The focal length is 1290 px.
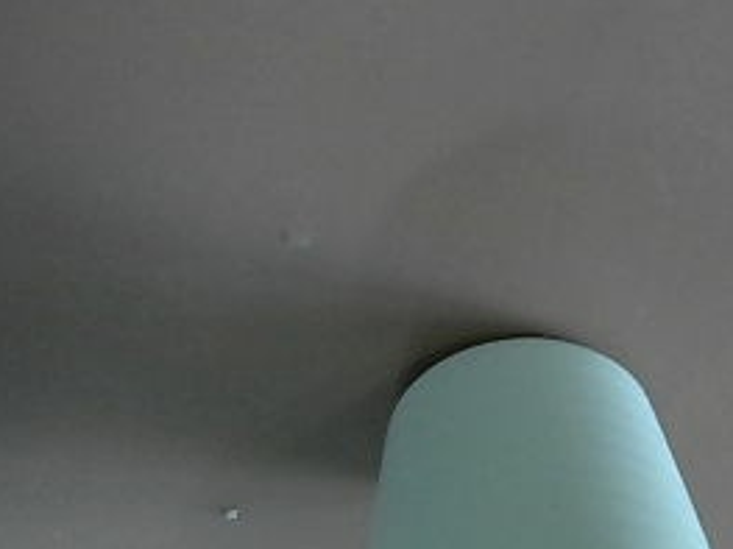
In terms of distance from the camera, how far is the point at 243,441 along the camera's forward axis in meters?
0.29

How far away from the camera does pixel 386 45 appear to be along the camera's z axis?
0.719 feet

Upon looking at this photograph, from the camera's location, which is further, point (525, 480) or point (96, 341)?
point (96, 341)

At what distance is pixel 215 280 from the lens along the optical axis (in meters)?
0.25

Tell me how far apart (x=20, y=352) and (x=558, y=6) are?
128 mm

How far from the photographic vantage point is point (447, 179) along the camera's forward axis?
23.8 centimetres

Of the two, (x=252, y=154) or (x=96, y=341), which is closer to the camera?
(x=252, y=154)

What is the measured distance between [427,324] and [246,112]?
0.196 feet

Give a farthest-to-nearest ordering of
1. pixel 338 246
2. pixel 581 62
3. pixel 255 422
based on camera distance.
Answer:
pixel 255 422, pixel 338 246, pixel 581 62

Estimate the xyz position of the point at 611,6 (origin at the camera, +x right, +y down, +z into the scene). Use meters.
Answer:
(0.041, -0.045, 0.213)

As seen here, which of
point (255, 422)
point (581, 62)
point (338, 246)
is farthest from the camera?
point (255, 422)

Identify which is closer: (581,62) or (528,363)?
(581,62)

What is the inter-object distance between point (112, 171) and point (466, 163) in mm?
62

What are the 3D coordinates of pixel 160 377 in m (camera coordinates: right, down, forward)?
(-0.042, 0.021, 0.273)

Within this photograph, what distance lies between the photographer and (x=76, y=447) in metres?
0.29

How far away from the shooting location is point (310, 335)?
26.5 centimetres

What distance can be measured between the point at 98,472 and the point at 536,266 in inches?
4.31

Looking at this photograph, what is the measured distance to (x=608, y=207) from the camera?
9.50 inches

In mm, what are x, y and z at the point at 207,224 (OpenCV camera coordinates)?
(-29, -9, 246)

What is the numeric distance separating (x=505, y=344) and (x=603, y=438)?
0.109 feet

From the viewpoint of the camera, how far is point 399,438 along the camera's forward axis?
259 millimetres

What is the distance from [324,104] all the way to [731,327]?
0.10 m

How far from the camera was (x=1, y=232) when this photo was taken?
24.8 centimetres
